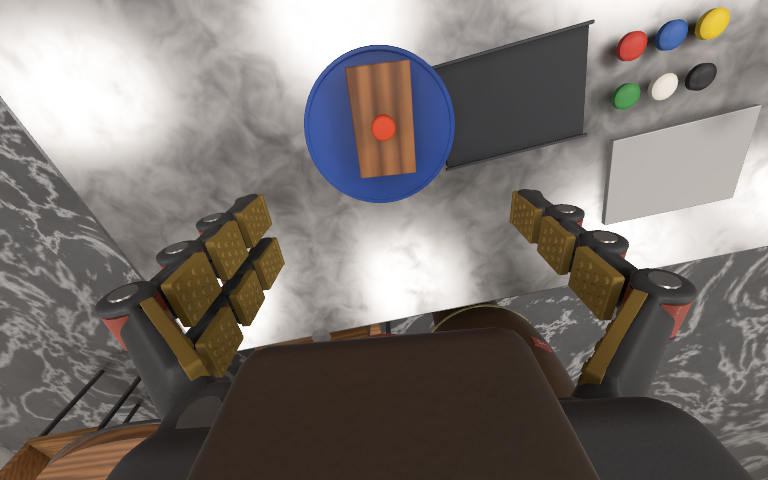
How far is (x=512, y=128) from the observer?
19.20 inches

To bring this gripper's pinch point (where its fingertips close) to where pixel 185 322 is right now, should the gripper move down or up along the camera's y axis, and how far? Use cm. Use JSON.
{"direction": "down", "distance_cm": 3.9}

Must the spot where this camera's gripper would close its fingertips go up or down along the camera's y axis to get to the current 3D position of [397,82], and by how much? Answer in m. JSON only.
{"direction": "up", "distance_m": 0.170}

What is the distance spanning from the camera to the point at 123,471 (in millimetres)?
44

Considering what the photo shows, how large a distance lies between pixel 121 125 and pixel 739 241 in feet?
3.775

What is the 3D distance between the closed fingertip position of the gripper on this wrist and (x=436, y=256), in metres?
0.465

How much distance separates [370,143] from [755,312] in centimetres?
287.7

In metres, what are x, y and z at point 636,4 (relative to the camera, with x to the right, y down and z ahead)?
(0.349, -0.325, 0.423)

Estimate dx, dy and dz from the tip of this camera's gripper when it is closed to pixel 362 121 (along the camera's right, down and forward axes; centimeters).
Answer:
(-3.0, -13.3, 20.4)

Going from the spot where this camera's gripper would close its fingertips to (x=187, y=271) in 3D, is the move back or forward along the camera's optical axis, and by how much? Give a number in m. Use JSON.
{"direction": "back", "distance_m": 0.067}

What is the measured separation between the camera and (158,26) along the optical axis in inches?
16.94

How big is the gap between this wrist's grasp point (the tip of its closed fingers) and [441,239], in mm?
446

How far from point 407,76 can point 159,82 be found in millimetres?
388

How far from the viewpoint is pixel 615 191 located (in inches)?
21.37

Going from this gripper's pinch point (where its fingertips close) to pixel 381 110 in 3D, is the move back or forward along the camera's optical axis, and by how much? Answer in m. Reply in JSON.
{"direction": "forward", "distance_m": 0.198}

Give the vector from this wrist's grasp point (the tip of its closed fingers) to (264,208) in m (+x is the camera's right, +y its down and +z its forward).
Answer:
(-0.067, -0.005, -0.007)

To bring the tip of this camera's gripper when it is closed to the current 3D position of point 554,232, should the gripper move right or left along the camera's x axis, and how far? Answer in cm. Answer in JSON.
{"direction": "right", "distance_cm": 6.6}

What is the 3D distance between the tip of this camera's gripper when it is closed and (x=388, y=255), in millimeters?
451

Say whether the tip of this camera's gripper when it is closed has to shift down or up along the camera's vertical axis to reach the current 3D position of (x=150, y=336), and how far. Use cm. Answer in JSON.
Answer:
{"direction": "down", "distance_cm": 3.5}

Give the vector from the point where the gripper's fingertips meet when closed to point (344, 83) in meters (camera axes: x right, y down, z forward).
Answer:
(-0.054, -0.187, 0.220)
